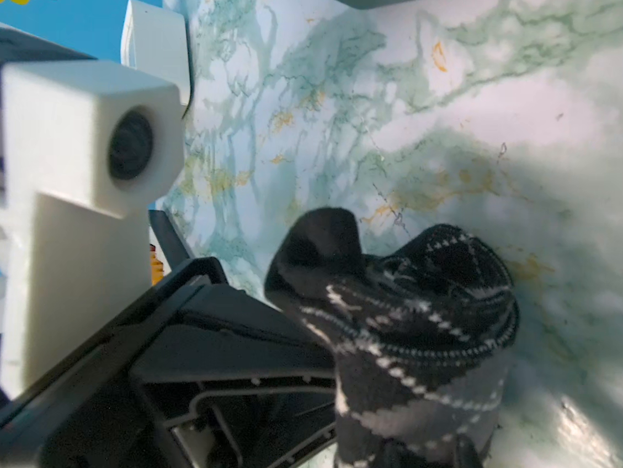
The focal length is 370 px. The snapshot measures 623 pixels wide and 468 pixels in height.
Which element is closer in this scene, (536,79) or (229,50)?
(536,79)

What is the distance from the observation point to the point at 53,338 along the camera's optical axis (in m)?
0.132

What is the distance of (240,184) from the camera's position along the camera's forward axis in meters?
0.307

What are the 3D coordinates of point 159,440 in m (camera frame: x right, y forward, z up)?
(-0.044, 0.132, -0.061)

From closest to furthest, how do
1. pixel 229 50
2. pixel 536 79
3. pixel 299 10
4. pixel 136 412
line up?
pixel 536 79 → pixel 136 412 → pixel 299 10 → pixel 229 50

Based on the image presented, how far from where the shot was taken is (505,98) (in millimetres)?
111

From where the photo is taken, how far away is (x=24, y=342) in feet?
0.409

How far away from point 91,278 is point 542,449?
0.488 ft

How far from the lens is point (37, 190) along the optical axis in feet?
0.362

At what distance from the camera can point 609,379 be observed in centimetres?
8.2

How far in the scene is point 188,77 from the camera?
0.400 meters

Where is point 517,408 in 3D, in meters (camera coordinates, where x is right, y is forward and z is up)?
(0.067, 0.107, -0.054)

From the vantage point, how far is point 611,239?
0.270 feet

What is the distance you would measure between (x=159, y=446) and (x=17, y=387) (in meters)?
0.040

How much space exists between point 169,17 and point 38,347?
0.354 meters

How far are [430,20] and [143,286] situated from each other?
5.76 inches

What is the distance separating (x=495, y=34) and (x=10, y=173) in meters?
0.137

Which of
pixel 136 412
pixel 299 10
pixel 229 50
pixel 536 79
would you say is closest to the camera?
pixel 536 79

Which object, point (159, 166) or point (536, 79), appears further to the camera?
point (159, 166)

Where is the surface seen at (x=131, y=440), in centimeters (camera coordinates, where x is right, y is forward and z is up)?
(-4.9, 12.4, -5.6)

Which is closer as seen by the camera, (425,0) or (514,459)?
(514,459)

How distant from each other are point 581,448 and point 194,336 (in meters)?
0.125

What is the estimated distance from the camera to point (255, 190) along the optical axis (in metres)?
0.285
